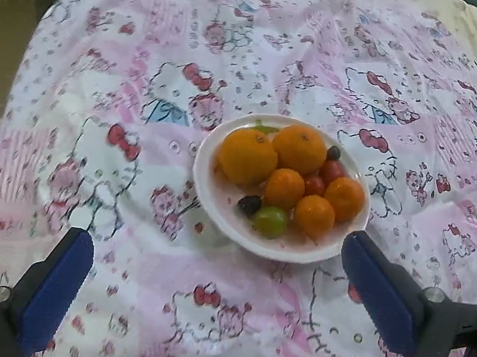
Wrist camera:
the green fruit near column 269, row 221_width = 3.4 centimeters
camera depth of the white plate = 29.7 centimeters
